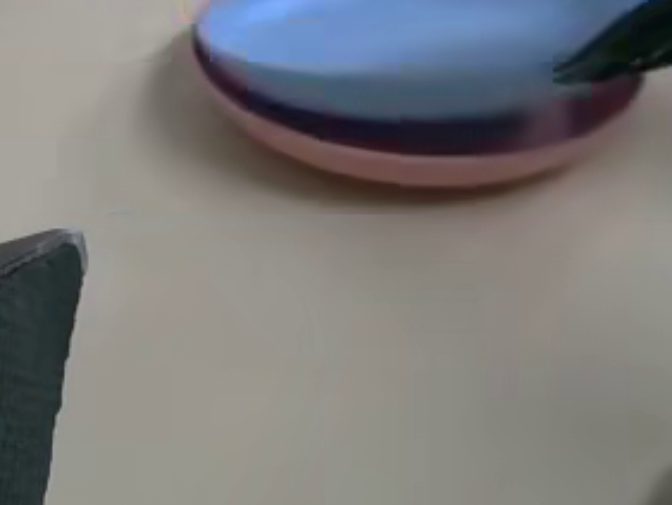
Which of the point at (377, 36) and the point at (229, 65) is at the front, depth-wise?
point at (229, 65)
Tell me the distance from the viewpoint to the point at (372, 248). Answer in mm. Digits only.
316
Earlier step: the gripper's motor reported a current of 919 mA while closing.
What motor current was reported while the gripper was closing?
919 mA
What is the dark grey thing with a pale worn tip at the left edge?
It looks like one of the gripper's fingers.
How far does the camera sit from the point at (666, 151), in mm? Digits only.
358
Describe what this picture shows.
A close, blurry view of rounded, dish-like items in blue, dark purple and pink on a plain pale surface, with dark gripper parts reaching in from the sides.
is the salmon pink plate near (394, 144) closer than 220 millimeters to the camera
no
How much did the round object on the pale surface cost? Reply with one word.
Unknown
